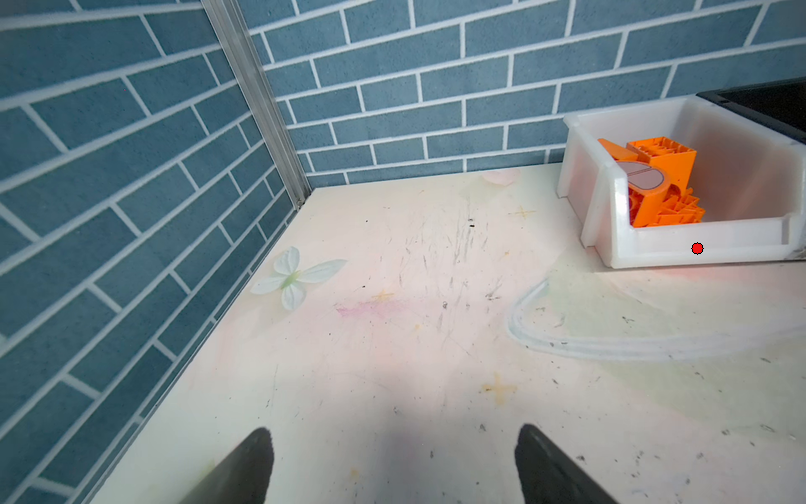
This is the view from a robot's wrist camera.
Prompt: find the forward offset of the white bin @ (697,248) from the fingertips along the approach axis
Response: Around 13.7 centimetres.

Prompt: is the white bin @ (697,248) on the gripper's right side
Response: Yes.

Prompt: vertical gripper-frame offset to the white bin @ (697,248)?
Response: 0.4 centimetres up.

